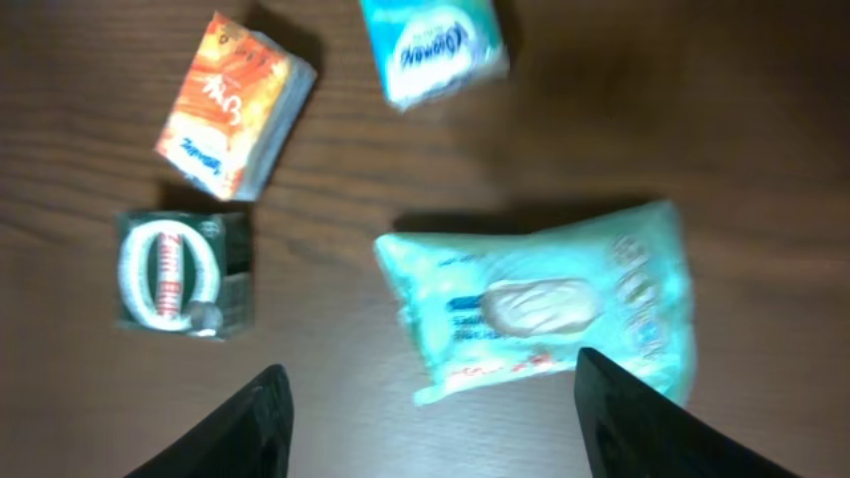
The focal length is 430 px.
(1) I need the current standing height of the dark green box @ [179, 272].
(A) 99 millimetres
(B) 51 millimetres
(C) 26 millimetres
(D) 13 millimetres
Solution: C
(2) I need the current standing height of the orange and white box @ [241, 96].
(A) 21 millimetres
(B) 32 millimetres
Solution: B
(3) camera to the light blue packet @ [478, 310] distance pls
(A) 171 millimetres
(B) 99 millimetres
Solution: A
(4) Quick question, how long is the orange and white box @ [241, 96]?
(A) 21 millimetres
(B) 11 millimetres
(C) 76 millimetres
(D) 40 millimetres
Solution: C
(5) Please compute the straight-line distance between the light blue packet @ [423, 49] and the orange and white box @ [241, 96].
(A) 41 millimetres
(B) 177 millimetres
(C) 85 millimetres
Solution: C
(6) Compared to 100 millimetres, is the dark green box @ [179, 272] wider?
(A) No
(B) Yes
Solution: A
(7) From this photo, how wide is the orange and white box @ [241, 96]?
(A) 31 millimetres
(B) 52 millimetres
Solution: B
